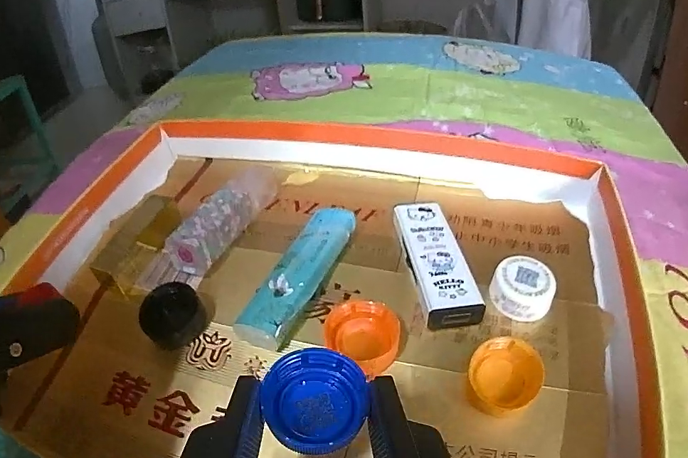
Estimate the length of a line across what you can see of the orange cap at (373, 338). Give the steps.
True span ≈ 3.3 cm
Edges: (333, 308), (397, 356)
Span in the image = √((397 − 333)² + (356 − 308)²) = 80 px
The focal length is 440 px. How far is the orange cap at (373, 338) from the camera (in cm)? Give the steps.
Distance = focal length × true span / span in the image = 440 × 3.3 / 80 = 18.1 cm
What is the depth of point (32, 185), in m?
1.432
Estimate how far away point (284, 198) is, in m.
0.260
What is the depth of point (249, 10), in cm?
167.4
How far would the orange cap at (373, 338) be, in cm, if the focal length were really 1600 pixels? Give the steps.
Distance = focal length × true span / span in the image = 1600 × 3.3 / 80 = 66.0 cm
